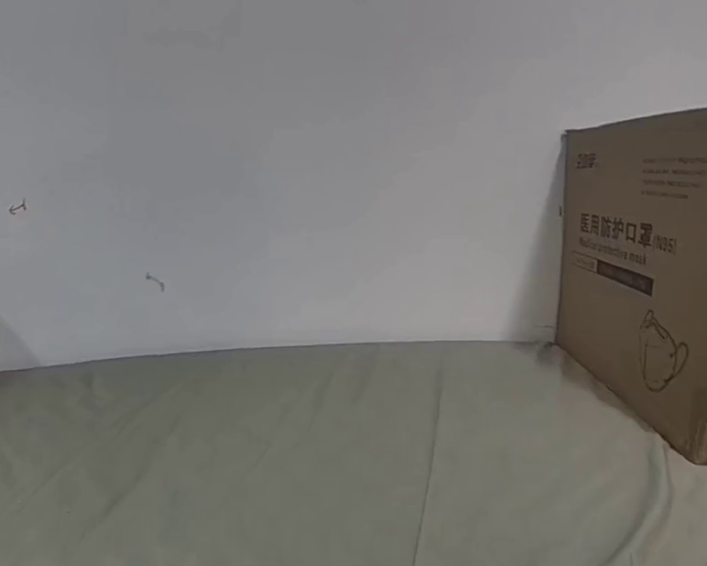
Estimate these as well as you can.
### What's the camera depth reading for point (x=590, y=297)? Report lengths in cm. Roughly is fine. Leave out the unit.
100

### Say the depth of point (x=13, y=244). Report lengths in cm. Roughly is fine. Leave out the unit.
111

### Estimate the camera's range to point (x=45, y=299). Report lengths in cm. Roughly is fine. Leave out the unit.
113

